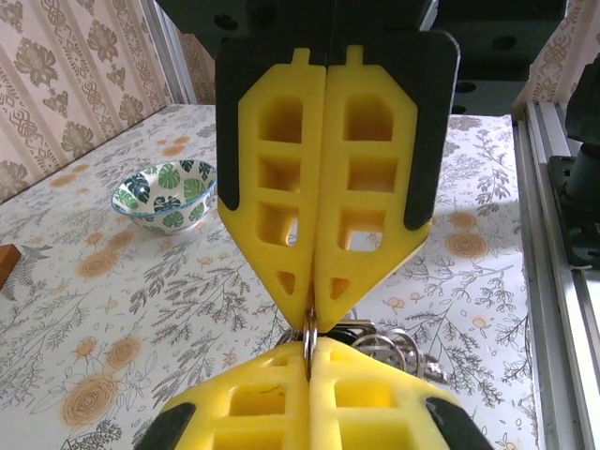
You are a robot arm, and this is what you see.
the point at <327, 109> camera distance (millimeters): 81
sensor-to-point at <26, 212> distance (millimeters): 525
range to the point at <331, 180> (millimeters): 83
the point at <120, 112> camera depth (millimeters): 742
the point at <153, 223> minus the point at <502, 47> depth (millimeters): 300
